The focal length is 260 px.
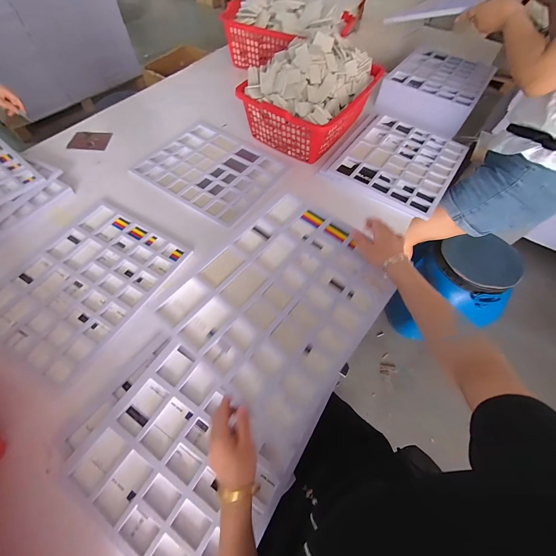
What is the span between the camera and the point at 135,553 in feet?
1.333

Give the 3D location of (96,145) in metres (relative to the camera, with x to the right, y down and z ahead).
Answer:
(-0.627, -0.457, 0.895)

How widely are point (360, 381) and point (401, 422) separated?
22.6cm

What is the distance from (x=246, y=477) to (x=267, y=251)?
15.48 inches

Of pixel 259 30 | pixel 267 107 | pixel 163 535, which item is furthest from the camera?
pixel 259 30

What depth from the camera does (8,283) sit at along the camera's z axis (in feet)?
2.123

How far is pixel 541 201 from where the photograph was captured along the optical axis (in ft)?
2.422

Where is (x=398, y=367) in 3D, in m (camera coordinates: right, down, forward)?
(0.575, 0.426, 1.238)

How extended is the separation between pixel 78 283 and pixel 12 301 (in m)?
0.147

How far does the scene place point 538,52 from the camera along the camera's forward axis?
23.88 inches

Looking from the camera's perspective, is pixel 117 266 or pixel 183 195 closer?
pixel 117 266

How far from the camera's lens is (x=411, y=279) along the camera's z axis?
440 mm

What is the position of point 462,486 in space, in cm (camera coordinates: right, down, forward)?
(34.2, 38.7, 48.2)

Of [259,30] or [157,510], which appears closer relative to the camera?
[157,510]

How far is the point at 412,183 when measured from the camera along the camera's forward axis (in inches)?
32.36

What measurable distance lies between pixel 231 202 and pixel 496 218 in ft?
2.703

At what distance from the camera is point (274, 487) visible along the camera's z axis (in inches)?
18.08

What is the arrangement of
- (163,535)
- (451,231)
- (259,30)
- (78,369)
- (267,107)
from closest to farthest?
(163,535) → (78,369) → (267,107) → (451,231) → (259,30)

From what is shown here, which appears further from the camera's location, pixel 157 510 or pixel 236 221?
pixel 236 221

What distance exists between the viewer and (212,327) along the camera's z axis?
0.493 metres

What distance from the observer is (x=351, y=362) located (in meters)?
1.278

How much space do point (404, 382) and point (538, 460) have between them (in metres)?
0.847

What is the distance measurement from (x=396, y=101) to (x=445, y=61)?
318 mm
